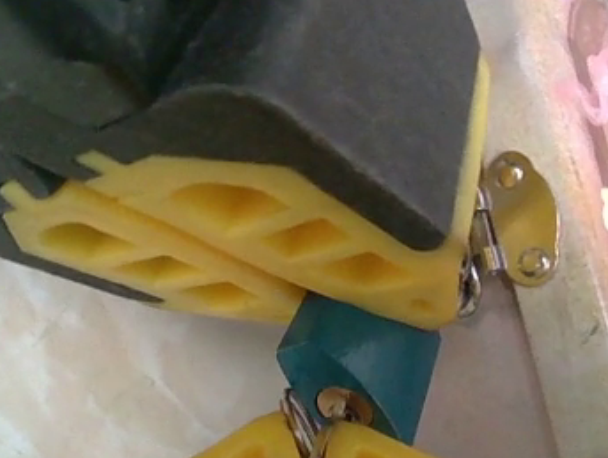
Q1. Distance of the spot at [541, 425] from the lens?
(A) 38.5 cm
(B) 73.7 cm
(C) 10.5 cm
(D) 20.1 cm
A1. C

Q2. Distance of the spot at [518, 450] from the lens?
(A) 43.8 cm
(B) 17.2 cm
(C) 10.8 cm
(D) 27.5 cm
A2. C

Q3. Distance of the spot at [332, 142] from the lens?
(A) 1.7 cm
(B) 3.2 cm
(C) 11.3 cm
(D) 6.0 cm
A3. D

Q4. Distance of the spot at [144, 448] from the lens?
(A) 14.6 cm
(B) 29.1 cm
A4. A

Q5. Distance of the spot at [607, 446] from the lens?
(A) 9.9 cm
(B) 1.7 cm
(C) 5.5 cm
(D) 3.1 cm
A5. A

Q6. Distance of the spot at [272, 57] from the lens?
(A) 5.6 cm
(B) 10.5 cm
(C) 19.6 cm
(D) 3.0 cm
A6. A

